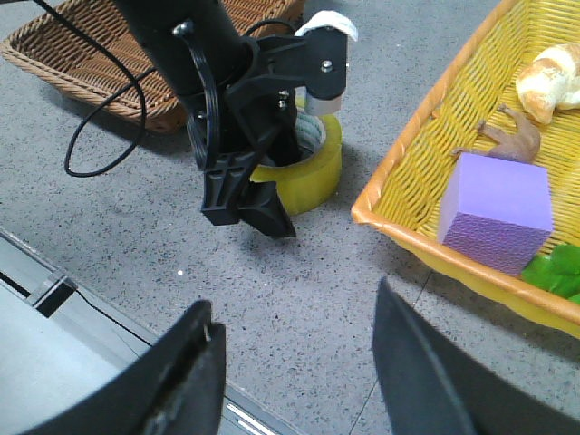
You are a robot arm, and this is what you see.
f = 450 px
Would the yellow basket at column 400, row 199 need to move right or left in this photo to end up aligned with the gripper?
left
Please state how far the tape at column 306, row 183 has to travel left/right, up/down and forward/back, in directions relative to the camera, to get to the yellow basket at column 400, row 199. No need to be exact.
right 7 cm, down 1 cm, back 3 cm
